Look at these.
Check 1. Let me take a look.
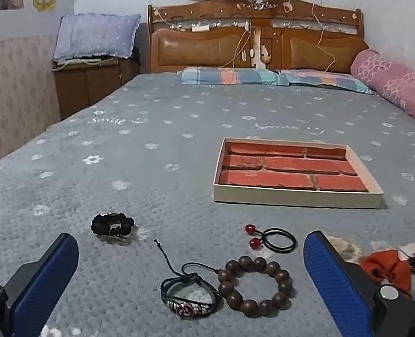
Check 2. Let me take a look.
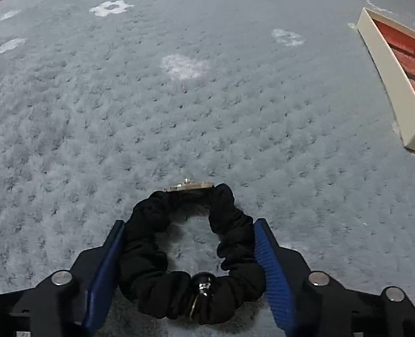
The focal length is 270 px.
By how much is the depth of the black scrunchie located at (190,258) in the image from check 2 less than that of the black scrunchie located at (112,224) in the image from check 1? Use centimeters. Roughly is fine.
27cm
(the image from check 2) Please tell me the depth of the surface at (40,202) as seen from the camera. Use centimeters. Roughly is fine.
12cm
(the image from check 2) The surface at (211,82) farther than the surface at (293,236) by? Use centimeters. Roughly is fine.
6cm
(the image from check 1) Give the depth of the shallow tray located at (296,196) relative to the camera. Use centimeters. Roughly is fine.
46cm
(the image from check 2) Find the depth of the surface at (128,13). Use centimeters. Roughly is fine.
26cm
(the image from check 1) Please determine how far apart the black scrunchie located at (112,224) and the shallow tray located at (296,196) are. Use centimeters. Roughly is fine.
31cm
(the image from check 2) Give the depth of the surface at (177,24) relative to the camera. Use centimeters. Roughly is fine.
25cm
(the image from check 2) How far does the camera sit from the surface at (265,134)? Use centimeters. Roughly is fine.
17cm
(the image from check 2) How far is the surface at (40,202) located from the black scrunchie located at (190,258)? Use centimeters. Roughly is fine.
8cm
